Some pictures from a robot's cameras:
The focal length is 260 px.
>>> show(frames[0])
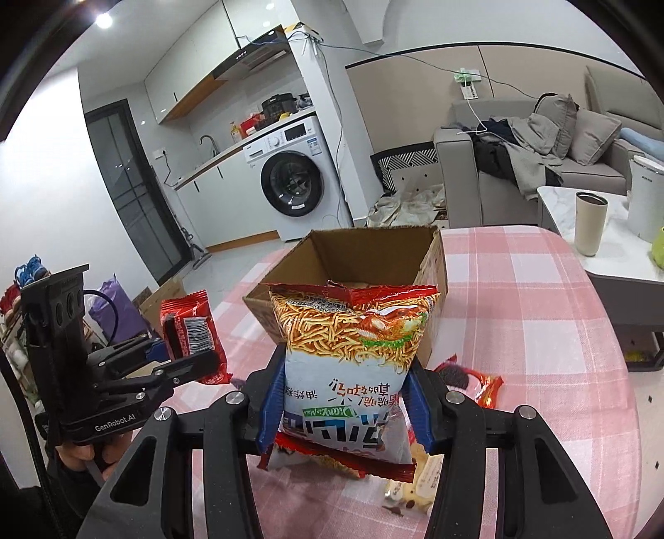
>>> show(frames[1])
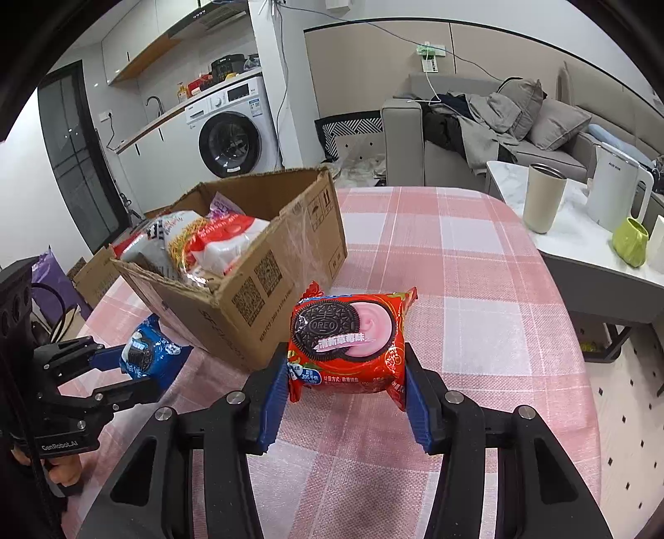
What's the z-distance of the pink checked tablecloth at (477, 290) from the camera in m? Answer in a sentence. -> The depth of the pink checked tablecloth at (477, 290) is 0.217 metres.
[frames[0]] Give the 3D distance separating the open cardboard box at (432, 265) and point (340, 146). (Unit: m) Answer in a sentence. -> A straight line from the open cardboard box at (432, 265) to point (340, 146) would be 1.474 metres long.
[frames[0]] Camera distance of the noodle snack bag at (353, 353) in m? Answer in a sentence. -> Looking through the camera, the noodle snack bag at (353, 353) is about 0.091 metres away.
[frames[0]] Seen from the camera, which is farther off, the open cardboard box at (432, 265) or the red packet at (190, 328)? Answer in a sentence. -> Seen from the camera, of the open cardboard box at (432, 265) and the red packet at (190, 328) the further one is the open cardboard box.
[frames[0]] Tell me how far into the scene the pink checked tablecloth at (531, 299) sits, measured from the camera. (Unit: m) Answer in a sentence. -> The depth of the pink checked tablecloth at (531, 299) is 0.266 metres.
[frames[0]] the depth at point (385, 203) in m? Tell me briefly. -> From the lens, point (385, 203) is about 1.806 metres away.
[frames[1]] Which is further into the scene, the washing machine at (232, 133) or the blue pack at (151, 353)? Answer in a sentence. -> Of the washing machine at (232, 133) and the blue pack at (151, 353), the one farther from the camera is the washing machine.
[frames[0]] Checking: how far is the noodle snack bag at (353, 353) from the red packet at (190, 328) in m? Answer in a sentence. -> The vector from the noodle snack bag at (353, 353) to the red packet at (190, 328) has a length of 0.137 metres.
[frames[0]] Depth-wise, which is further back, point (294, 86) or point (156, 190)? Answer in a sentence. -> Out of point (294, 86) and point (156, 190), the one further from the camera is point (156, 190).
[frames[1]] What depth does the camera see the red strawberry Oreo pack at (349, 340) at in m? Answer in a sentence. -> The distance between the lens and the red strawberry Oreo pack at (349, 340) is 0.105 metres.
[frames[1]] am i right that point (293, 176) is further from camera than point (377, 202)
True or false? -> False
